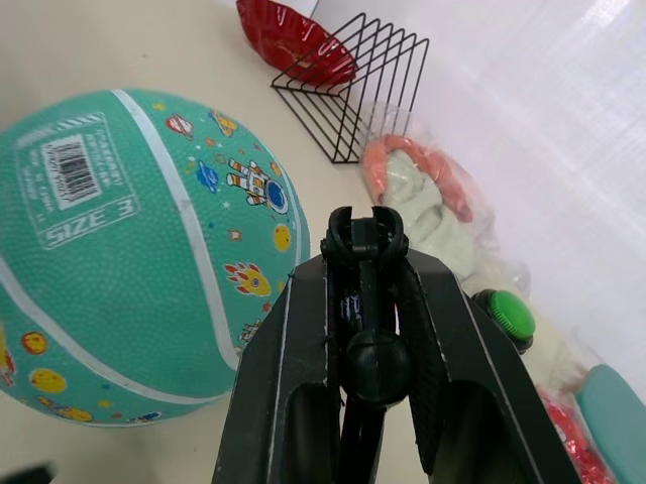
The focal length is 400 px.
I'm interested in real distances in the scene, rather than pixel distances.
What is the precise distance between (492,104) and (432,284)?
63.7 centimetres

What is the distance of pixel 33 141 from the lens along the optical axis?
0.430 ft

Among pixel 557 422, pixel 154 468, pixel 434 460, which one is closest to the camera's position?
pixel 434 460

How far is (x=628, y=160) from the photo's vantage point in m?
0.518

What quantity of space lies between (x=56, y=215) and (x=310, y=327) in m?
0.100

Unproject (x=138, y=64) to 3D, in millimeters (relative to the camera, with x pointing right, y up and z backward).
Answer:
(-221, 210, -471)

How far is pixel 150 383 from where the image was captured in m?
0.137

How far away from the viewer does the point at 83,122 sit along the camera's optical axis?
13.5 cm

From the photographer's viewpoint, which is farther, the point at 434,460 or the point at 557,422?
the point at 557,422

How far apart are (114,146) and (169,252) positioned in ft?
0.134

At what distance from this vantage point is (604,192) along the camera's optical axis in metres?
0.540

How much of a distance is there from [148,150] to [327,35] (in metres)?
0.671

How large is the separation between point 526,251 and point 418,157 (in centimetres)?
23.6

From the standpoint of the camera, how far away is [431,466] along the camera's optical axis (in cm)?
6.5

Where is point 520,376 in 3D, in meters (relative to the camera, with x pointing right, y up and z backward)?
(0.030, -0.021, -0.060)

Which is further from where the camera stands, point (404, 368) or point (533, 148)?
point (533, 148)

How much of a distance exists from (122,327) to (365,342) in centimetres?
9.1

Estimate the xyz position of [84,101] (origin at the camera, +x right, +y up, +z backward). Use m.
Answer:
(-0.087, 0.050, -0.143)

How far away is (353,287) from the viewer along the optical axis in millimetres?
84

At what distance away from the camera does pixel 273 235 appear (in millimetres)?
154

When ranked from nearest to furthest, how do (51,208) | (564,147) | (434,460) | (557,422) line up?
(434,460) → (51,208) → (557,422) → (564,147)

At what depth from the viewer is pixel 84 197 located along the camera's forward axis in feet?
0.411
